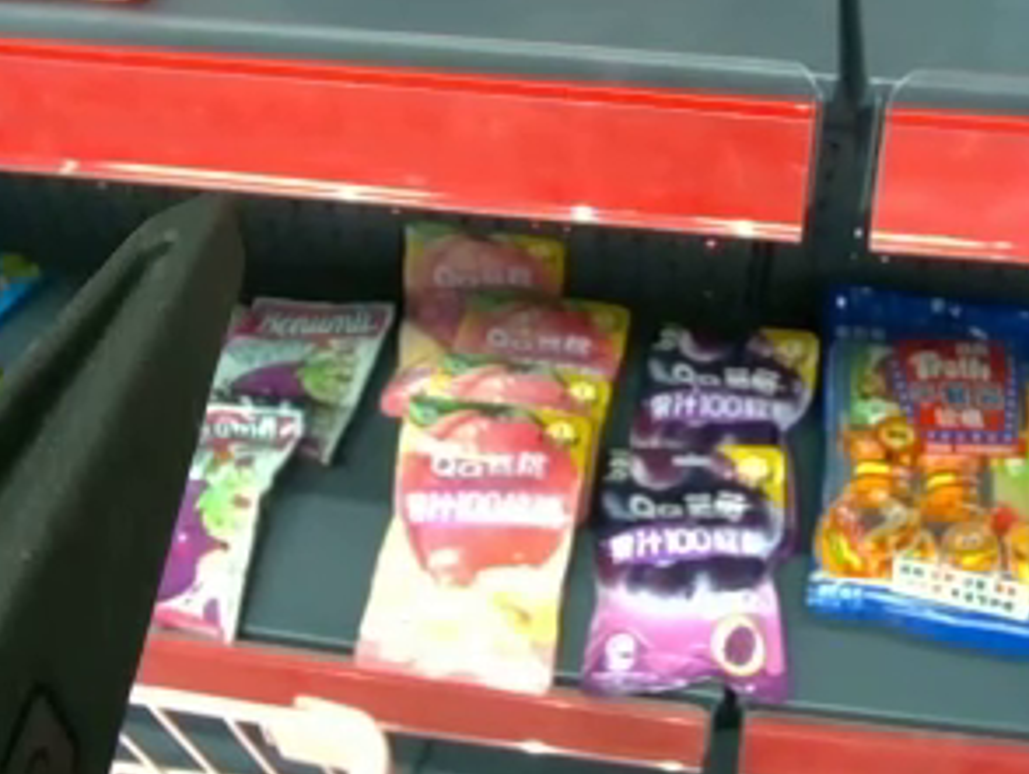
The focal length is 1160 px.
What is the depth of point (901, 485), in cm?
67.5
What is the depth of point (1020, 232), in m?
0.329
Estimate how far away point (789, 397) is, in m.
0.725
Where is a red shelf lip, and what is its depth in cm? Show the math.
Pixel: (687, 162)
Endpoints: (140, 179), (149, 50)
Span in the image = sqrt((149 - 140)^2 + (179 - 50)^2) = 129 px
Physical span ≈ 4.0 cm
Distance from the camera = focal length * physical span / span in the image = 1160 * 4.0 / 129 = 36.0 cm
